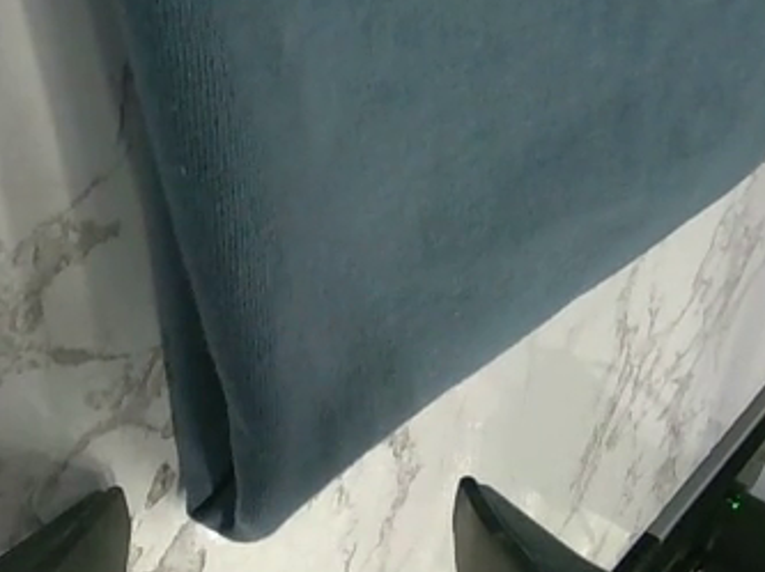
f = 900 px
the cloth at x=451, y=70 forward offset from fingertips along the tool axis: 0.043m.
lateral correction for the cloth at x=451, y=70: Right.
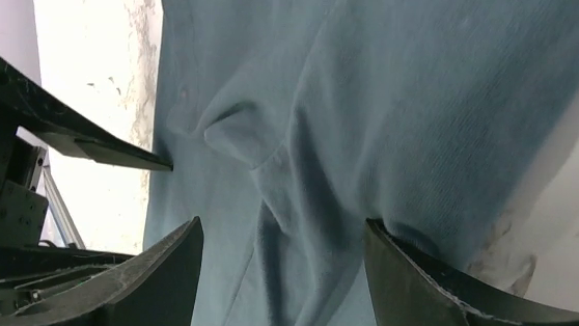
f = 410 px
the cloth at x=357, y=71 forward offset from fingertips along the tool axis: 0.035m.
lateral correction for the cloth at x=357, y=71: Right.
